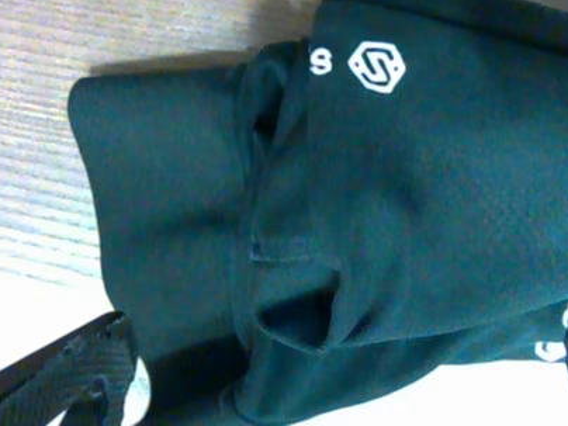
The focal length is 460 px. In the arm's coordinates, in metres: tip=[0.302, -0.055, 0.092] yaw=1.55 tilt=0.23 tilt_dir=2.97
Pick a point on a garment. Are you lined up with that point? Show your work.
Garment: at (381, 193)
Spot straight below the gripper: (343, 244)
Error right in the picture ≈ 0.012 m
Error up in the picture ≈ 0.016 m
Picture right, in the arm's axes = (cos(yaw), sin(yaw)) = (cos(1.55), sin(1.55)) = (0.021, 1.000)
Picture up, in the arm's axes = (-sin(yaw), cos(yaw)) = (-1.000, 0.021)
Move = error right × picture right + error up × picture up = 0.012 × (0.021, 1.000) + 0.016 × (-1.000, 0.021) = (-0.016, 0.012) m
Target = tip + move = (0.302, -0.055) + (-0.016, 0.012) = (0.286, -0.043) m
Distance to move = √((-0.016)² + 0.012²) = 0.02000 m
Lined up (within 0.02 m)? 0.02000 ≥ 0.02, so no
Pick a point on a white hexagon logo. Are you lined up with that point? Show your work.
White hexagon logo: at (374, 61)
Spot straight below the gripper: (343, 244)
Error right in the picture ≈ 0.010 m
Error up in the picture ≈ 0.056 m
Picture right, in the arm's axes = (cos(yaw), sin(yaw)) = (cos(1.55), sin(1.55)) = (0.021, 1.000)
Picture up, in the arm's axes = (-sin(yaw), cos(yaw)) = (-1.000, 0.021)
Move = error right × picture right + error up × picture up = 0.010 × (0.021, 1.000) + 0.056 × (-1.000, 0.021) = (-0.056, 0.011) m
Target = tip + move = (0.302, -0.055) + (-0.056, 0.011) = (0.246, -0.044) m
Distance to move = √((-0.056)² + 0.011²) = 0.057 m
Lined up (within 0.02 m)? 0.057 ≥ 0.02, so no
